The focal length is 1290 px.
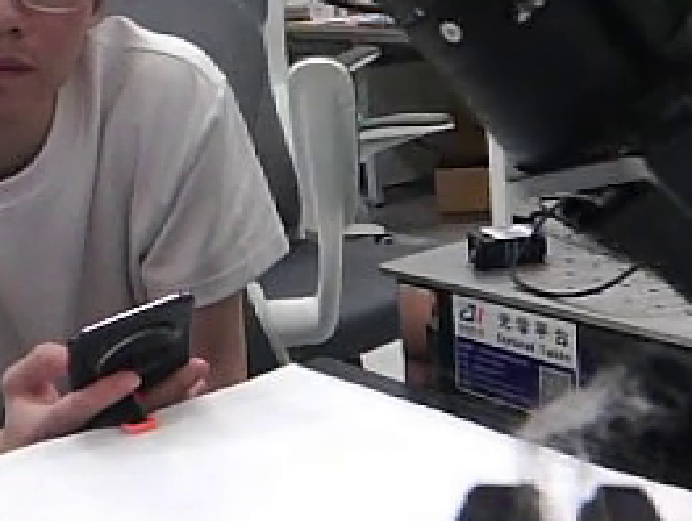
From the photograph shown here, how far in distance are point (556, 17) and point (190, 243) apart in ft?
2.56

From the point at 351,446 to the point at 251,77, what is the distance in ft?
3.06

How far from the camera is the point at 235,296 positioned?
1.13 m

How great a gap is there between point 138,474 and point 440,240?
2.46m

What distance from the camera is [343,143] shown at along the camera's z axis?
4.691 ft

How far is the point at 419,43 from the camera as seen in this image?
347mm

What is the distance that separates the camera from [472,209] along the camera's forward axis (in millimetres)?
3370

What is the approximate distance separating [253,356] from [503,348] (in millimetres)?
724

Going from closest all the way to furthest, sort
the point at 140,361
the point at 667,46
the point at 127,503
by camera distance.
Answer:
the point at 667,46
the point at 127,503
the point at 140,361

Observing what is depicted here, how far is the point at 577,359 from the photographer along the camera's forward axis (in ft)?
2.47

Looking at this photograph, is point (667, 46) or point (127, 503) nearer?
point (667, 46)

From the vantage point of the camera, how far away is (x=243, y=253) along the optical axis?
3.624ft

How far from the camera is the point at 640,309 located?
2.411 ft

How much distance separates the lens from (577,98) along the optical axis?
12.83 inches

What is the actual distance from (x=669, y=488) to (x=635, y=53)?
360mm

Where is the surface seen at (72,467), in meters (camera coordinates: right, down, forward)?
(-0.150, 0.115, 0.753)

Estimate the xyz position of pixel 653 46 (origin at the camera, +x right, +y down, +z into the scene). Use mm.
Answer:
(79, -56, 321)

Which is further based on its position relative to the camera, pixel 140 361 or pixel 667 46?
pixel 140 361

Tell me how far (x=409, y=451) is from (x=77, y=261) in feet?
1.44

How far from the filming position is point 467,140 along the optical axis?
11.070ft

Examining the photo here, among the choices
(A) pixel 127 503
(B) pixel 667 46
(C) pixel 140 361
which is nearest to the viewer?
(B) pixel 667 46

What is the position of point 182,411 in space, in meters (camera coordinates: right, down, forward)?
(-0.099, 0.093, 0.818)
